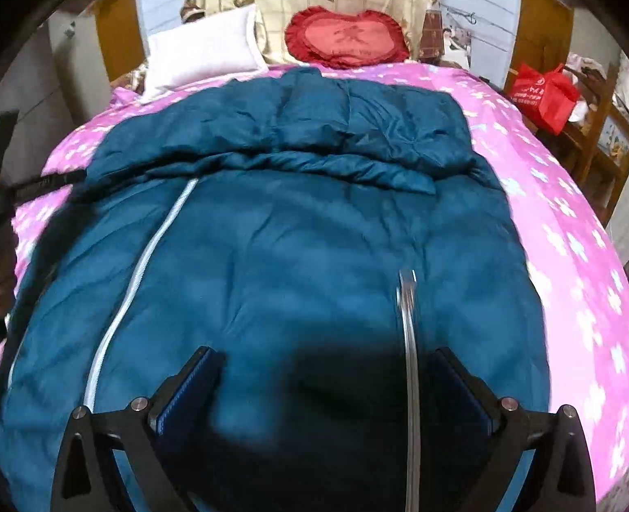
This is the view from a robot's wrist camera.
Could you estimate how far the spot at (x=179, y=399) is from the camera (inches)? 2.7 inches
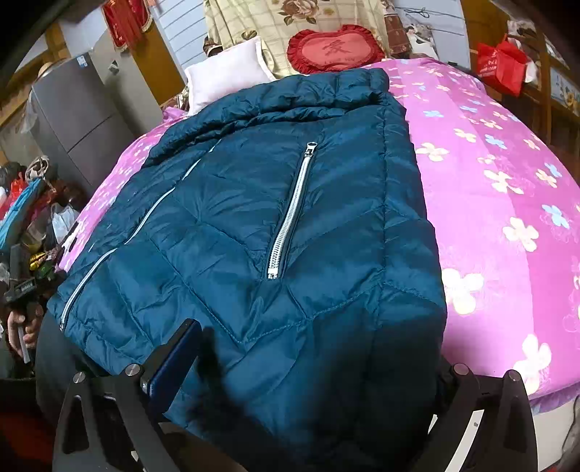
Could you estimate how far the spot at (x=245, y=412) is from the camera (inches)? 3.5 inches
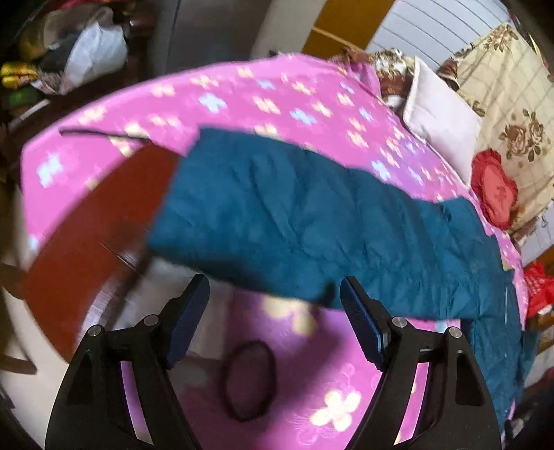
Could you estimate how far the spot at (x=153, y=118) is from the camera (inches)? 7.2 inches
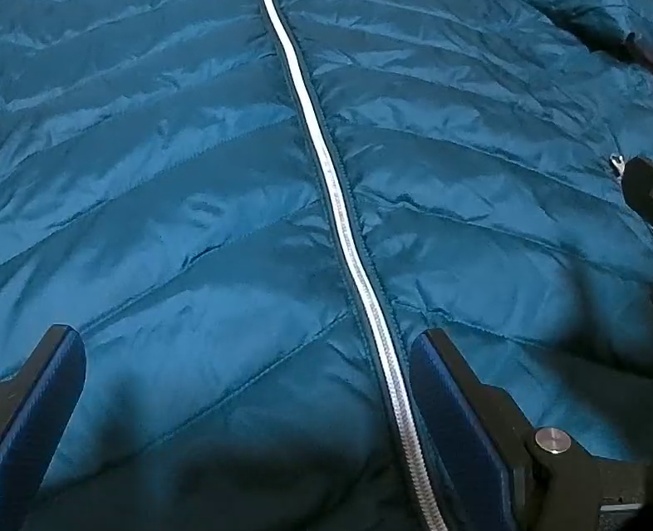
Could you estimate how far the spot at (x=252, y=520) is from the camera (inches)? 5.4 inches
